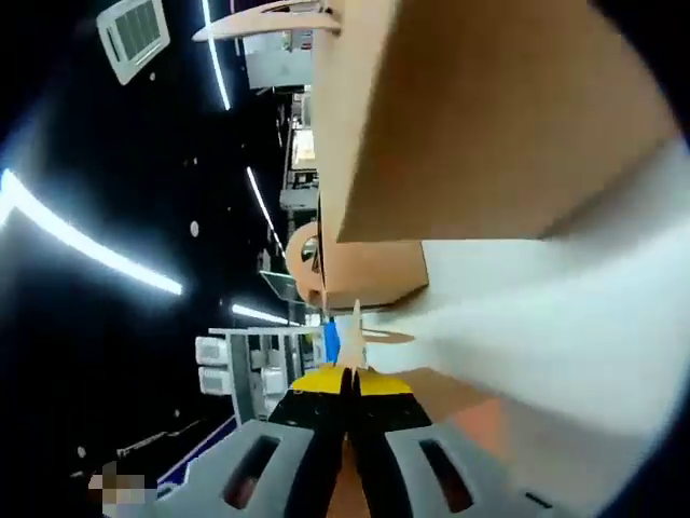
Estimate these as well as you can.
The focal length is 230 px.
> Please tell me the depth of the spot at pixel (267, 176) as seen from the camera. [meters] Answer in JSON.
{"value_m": 4.78}
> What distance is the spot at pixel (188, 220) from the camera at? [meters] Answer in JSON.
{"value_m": 2.58}
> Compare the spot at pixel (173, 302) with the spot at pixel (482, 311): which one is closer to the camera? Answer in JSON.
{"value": "spot at pixel (482, 311)"}
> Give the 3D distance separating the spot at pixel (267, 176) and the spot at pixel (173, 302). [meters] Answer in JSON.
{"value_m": 3.59}
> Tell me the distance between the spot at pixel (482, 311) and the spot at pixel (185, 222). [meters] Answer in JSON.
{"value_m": 3.41}
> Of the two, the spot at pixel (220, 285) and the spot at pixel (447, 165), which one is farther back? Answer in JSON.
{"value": "spot at pixel (220, 285)"}
